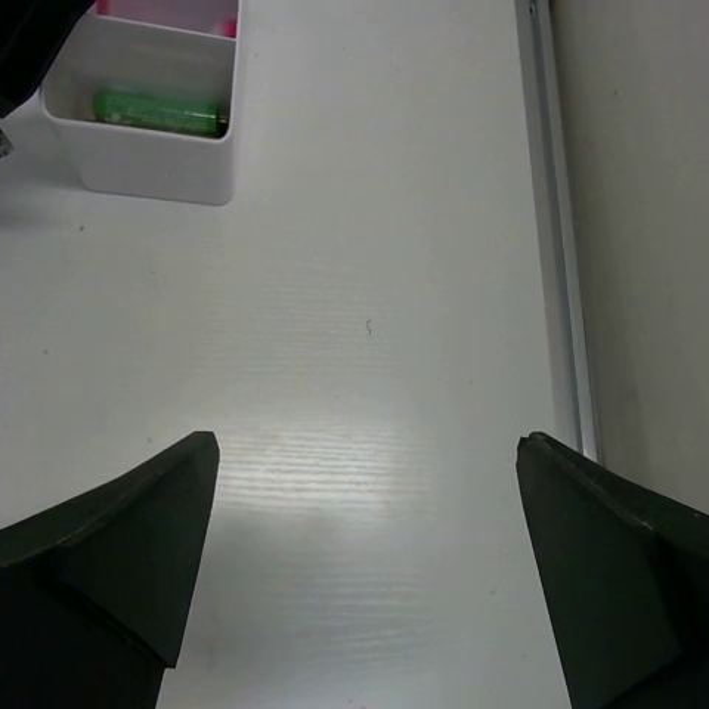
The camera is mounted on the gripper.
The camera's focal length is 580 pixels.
From the jaws, how far left or right is the white compartment box at (118, 55)? Report lengths in centimetres. Number only. Use signs: + is right.
Answer:
-13.2
Give the lateral move that would center the gripper on the green tube. Report lengths in centimetres. Number only. Use signs: + is right.
Answer:
-10.3
From the tips of the fingers, how far forward along the approach axis is the white compartment box at (118, 55)? Report lengths in centimetres. Number only.
Answer:
24.4
would 40 centimetres of forward travel leave the gripper short of the green tube
(yes/no)
Answer:
no
